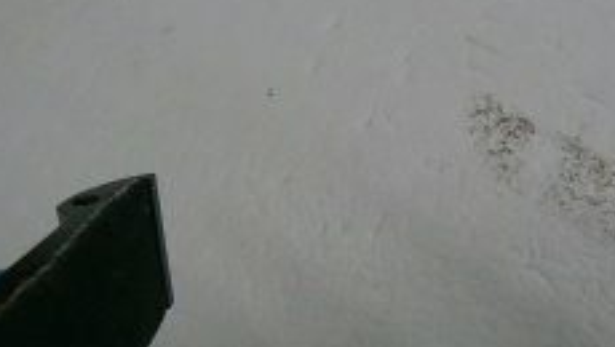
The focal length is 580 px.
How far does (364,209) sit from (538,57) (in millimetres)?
71

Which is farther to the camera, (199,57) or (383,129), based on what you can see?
(199,57)

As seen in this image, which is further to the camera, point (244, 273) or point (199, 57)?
point (199, 57)

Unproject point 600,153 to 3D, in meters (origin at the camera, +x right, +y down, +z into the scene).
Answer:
(0.077, -0.005, 0.144)

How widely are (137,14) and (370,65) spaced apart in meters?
0.086

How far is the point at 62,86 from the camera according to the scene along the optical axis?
193 mm

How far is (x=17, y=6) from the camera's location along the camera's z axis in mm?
220

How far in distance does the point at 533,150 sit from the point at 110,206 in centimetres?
10.8

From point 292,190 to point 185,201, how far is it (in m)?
0.029

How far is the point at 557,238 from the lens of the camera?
134mm

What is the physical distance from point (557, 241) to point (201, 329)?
87mm

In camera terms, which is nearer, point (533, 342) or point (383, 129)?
point (533, 342)

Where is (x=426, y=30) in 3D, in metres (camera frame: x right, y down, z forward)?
(0.037, -0.045, 0.178)

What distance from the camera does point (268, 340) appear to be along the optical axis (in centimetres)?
13.5

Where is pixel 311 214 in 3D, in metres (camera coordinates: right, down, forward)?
(0.001, 0.011, 0.151)

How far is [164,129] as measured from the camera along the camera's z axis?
0.176 meters

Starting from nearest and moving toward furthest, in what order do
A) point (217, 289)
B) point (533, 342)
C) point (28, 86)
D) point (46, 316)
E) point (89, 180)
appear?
point (46, 316) → point (533, 342) → point (217, 289) → point (89, 180) → point (28, 86)

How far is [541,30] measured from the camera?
170mm

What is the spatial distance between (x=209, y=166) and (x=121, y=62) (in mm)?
55

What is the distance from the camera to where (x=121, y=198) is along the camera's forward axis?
0.290 ft

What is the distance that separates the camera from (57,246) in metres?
0.075

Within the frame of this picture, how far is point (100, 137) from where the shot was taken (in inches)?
7.03

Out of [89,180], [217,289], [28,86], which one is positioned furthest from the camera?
[28,86]
